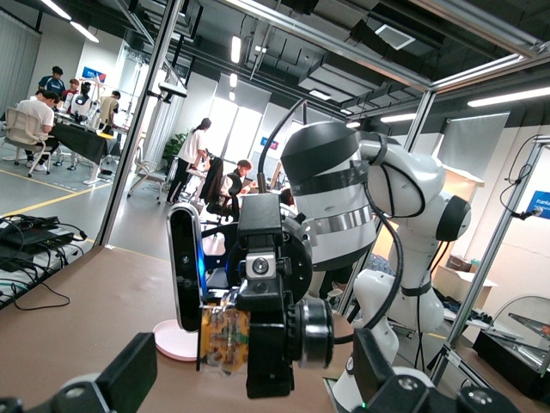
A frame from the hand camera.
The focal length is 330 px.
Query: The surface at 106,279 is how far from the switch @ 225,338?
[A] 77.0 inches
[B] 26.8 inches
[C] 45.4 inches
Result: C
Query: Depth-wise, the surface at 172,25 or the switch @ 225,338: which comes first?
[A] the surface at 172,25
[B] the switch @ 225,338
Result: B
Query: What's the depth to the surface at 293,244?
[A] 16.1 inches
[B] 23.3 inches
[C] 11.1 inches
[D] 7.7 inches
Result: C
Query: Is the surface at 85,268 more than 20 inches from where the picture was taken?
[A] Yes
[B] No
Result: A
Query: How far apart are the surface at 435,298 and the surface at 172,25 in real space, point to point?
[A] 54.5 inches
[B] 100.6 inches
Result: A
